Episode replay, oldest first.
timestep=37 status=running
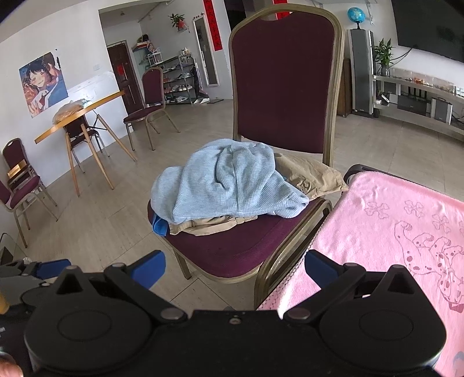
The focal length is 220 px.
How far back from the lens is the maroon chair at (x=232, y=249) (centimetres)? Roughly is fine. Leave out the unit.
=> 40
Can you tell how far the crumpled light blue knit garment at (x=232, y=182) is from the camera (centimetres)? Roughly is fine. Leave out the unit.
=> 44
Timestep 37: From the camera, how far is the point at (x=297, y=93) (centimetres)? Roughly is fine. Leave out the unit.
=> 52
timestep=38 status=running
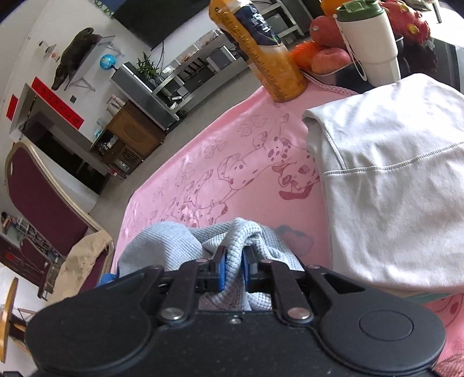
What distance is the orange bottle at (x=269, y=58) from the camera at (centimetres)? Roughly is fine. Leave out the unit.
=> 34
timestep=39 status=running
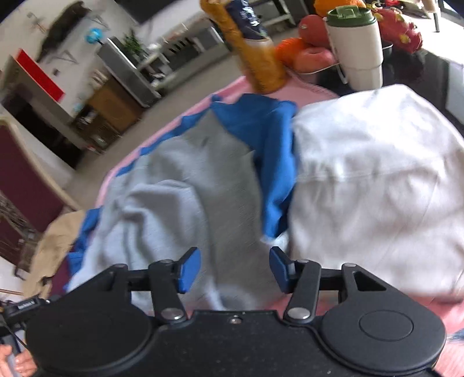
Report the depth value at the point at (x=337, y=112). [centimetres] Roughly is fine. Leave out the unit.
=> 23
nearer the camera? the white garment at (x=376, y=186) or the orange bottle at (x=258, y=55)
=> white garment
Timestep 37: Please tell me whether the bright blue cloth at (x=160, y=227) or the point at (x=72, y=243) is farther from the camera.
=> point at (x=72, y=243)
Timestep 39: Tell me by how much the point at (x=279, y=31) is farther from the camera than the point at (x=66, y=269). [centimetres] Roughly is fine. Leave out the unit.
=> 129
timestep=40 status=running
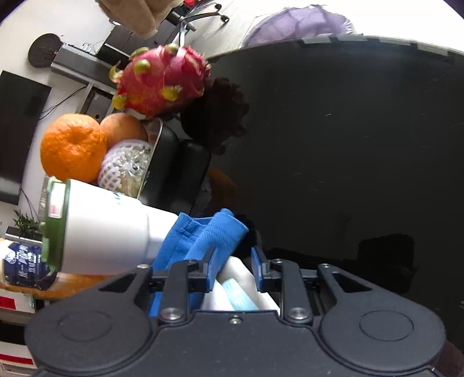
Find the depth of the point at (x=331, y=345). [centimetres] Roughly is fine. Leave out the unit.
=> 4
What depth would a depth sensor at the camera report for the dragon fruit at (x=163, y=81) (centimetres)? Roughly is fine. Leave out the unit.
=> 22
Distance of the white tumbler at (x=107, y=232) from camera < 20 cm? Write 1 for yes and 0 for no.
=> 1
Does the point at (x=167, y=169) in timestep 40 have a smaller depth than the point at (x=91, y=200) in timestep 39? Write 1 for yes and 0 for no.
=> 1
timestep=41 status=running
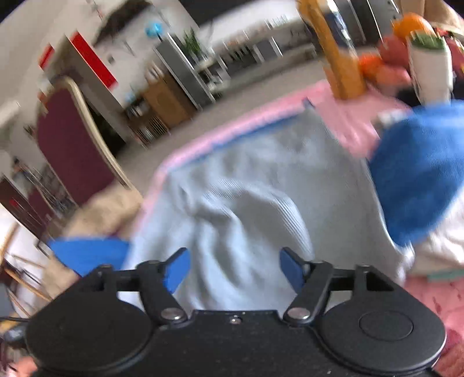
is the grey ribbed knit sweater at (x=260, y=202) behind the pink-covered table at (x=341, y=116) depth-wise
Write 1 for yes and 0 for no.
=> 0
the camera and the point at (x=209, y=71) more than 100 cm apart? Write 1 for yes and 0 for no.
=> 1
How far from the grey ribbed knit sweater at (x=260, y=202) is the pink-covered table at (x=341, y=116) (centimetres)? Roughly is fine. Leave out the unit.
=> 27
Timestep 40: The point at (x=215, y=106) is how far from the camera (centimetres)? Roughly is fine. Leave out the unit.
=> 26
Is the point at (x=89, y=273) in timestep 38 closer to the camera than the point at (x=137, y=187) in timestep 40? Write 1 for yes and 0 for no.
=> 0
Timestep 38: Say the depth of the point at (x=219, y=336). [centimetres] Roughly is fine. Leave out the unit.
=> 5
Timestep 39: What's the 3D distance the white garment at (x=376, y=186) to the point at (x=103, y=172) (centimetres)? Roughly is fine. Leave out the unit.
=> 232
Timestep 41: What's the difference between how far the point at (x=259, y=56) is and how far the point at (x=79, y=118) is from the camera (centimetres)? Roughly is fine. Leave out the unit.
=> 132
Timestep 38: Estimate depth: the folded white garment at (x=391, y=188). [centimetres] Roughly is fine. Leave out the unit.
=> 14
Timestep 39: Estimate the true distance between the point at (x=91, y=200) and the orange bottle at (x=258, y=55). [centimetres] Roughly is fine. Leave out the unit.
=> 201
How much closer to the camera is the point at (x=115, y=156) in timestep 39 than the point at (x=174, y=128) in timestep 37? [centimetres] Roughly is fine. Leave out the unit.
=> 68
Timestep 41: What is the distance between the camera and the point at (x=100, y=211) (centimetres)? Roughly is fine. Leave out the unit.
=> 54
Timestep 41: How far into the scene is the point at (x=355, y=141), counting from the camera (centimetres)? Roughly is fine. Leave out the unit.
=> 32
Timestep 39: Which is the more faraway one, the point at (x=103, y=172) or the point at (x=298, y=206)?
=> point at (x=103, y=172)
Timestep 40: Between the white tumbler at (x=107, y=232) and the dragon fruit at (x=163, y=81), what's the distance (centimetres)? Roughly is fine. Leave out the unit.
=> 18
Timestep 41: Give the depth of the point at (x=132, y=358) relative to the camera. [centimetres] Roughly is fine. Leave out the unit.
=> 4
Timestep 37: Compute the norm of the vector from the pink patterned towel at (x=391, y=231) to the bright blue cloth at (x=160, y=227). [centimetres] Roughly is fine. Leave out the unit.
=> 54
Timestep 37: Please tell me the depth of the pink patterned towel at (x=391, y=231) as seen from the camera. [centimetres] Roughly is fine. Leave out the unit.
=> 40
